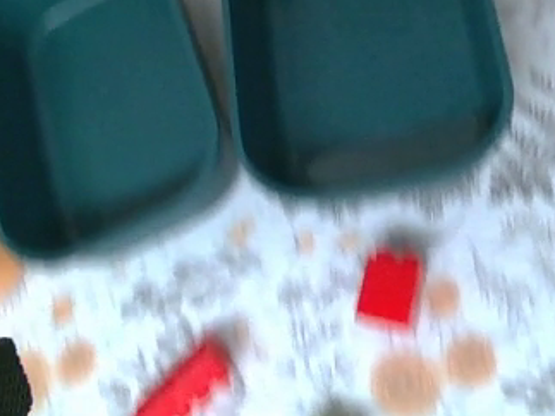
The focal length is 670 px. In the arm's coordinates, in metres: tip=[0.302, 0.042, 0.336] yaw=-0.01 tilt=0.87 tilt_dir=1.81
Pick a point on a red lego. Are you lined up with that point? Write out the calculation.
Red lego: pixel (201, 375)
Going straight down, the gripper lands at: (475, 381)
Error right in the picture ≈ -0.154 m
Error up in the picture ≈ 0.006 m
Picture right, in the arm's axes = (cos(yaw), sin(yaw)) = (cos(-0.01), sin(-0.01)) = (1.000, -0.010)
Picture up, in the arm's axes = (-sin(yaw), cos(yaw)) = (0.010, 1.000)
Move = error right × picture right + error up × picture up = -0.154 × (1.000, -0.010) + 0.006 × (0.010, 1.000) = (-0.154, 0.008) m
New position = tip + move = (0.302, 0.042) + (-0.154, 0.008) = (0.148, 0.050) m
Length of the move = √((-0.154)² + 0.008²) = 0.154 m
Lined up (within 0.02 m)? 0.154 ≥ 0.02, so no
